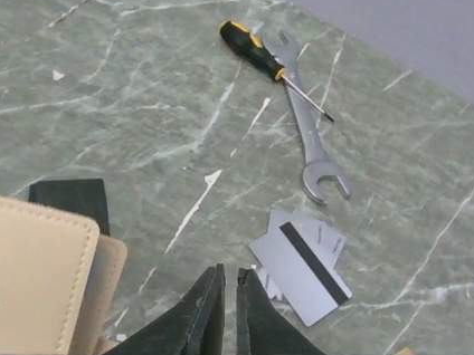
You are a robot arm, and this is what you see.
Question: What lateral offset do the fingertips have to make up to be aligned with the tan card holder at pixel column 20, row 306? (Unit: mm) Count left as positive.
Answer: +68

